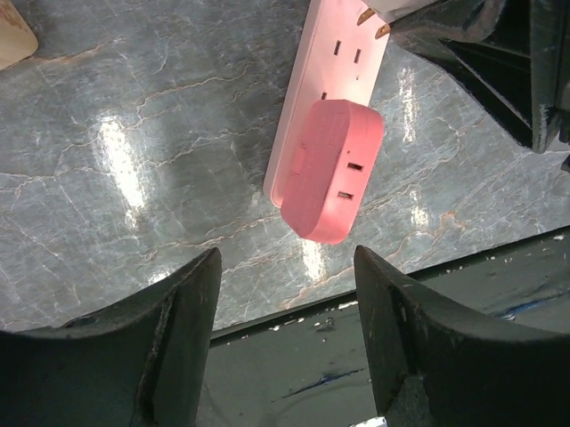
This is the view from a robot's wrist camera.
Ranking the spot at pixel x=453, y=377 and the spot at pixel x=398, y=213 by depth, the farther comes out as the spot at pixel x=398, y=213.
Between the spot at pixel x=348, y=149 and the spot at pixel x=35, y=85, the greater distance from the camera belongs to the spot at pixel x=35, y=85.
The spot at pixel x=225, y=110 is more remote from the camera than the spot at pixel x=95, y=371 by 15.1cm.
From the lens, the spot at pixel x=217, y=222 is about 22.2cm away.
